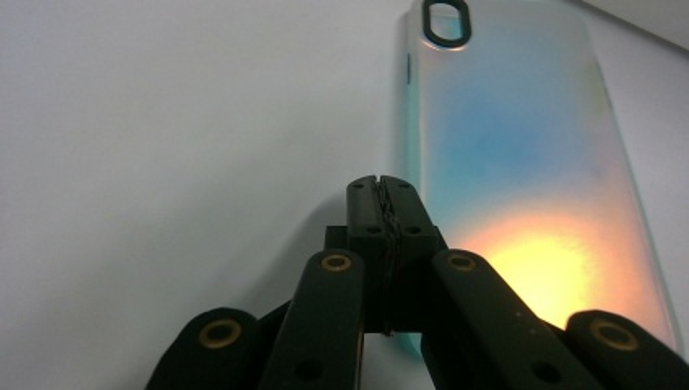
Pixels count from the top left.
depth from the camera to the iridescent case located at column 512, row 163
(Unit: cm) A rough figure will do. 13 cm
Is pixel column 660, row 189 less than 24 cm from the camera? Yes
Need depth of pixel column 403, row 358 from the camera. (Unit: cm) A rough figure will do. 9 cm
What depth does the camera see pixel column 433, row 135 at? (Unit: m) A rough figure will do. 0.13 m
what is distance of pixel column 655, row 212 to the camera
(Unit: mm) 122 mm
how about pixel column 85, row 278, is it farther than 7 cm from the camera Yes
